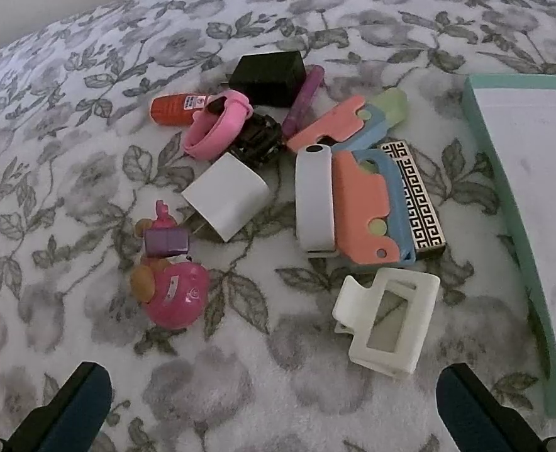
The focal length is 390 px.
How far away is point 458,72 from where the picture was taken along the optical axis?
28.2 centimetres

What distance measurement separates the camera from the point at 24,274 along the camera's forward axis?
0.877 ft

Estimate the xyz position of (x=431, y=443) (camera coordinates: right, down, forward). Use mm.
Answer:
(79, 109, 163)

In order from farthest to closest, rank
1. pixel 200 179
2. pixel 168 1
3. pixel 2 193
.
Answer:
1. pixel 168 1
2. pixel 2 193
3. pixel 200 179

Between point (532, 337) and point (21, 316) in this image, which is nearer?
point (532, 337)

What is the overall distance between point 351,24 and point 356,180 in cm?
21.8

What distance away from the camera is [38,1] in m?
0.53

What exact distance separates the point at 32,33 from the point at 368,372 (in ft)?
2.62

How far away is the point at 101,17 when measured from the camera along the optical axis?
0.48 meters

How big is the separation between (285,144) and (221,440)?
7.24 inches

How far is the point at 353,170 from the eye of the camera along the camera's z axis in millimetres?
213

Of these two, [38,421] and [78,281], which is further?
[78,281]

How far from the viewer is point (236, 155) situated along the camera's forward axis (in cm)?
24.3

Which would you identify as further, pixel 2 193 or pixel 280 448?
pixel 2 193

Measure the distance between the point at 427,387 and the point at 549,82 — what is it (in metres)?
0.25

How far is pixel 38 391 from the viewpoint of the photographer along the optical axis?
0.21 metres

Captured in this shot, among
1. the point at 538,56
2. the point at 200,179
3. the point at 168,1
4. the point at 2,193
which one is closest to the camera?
the point at 200,179

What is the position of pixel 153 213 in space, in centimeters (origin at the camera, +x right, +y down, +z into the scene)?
(-9.0, -1.0, 26.9)

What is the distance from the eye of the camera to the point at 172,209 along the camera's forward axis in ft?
0.88

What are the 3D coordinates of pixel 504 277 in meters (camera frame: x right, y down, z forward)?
(0.134, 0.028, 0.198)

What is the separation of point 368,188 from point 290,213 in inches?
2.30

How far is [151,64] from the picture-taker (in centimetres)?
37.2

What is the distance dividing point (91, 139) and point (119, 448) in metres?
0.27
